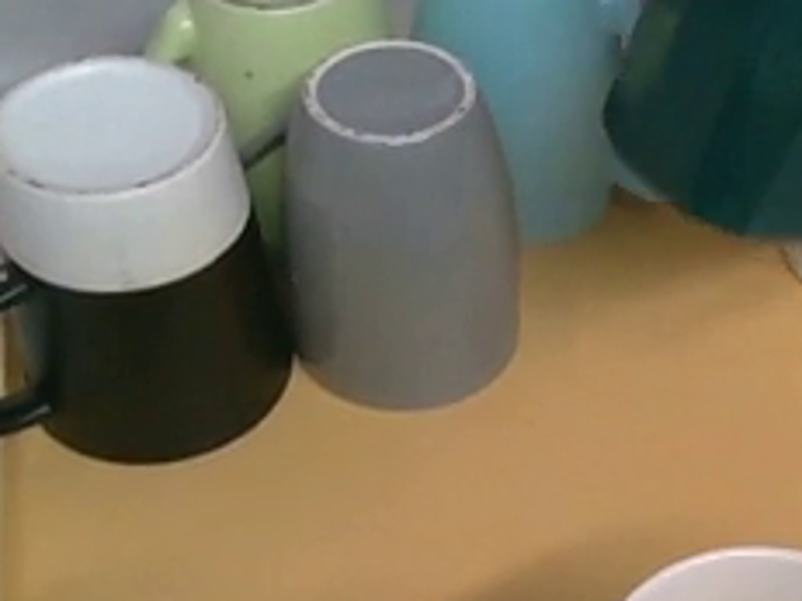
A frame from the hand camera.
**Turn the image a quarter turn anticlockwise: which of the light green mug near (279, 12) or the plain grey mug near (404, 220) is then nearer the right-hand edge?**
the plain grey mug

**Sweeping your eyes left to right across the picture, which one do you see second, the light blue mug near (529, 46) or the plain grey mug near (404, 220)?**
the light blue mug

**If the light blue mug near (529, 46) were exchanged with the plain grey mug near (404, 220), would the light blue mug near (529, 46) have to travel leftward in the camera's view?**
yes

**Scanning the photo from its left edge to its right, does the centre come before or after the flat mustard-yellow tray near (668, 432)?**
before

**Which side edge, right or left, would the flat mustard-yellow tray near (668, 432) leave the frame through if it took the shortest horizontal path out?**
right

